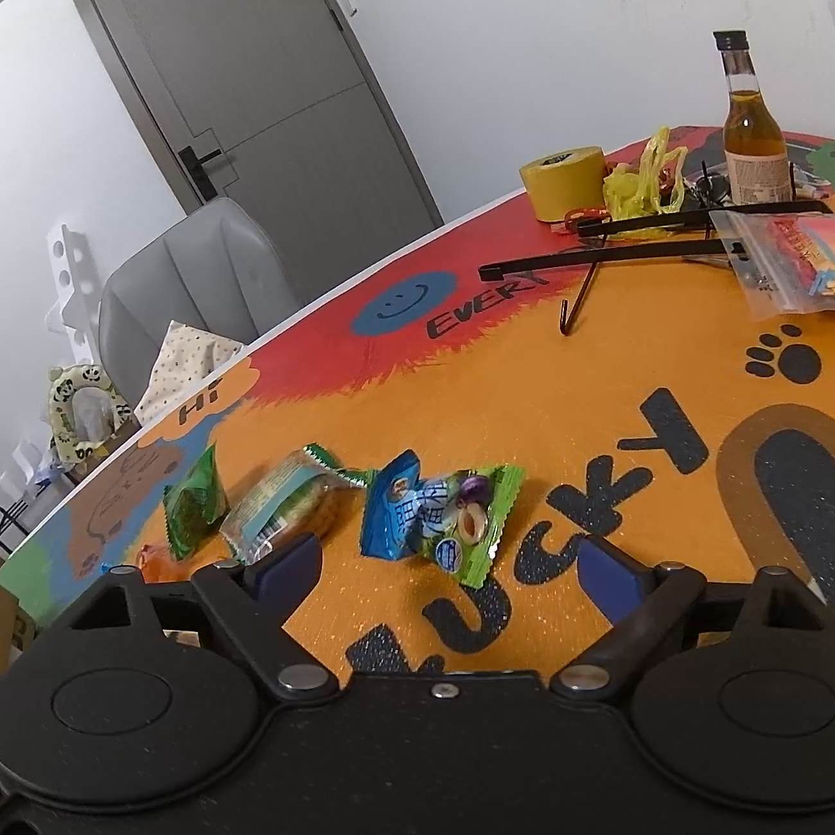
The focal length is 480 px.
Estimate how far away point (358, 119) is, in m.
1.583
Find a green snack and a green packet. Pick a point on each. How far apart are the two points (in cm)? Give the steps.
Green snack: at (194, 505), depth ≈ 24.8 cm
Green packet: at (448, 520), depth ≈ 17.9 cm
Offset in the image plane ≈ 14.6 cm
Depth offset = 24.8 - 17.9 = 6.9 cm
Distance = √(offset in the image plane² + depth offset²) = √(14.6² + 6.9²) = 16.1 cm
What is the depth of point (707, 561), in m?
0.141
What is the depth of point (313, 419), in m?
0.309
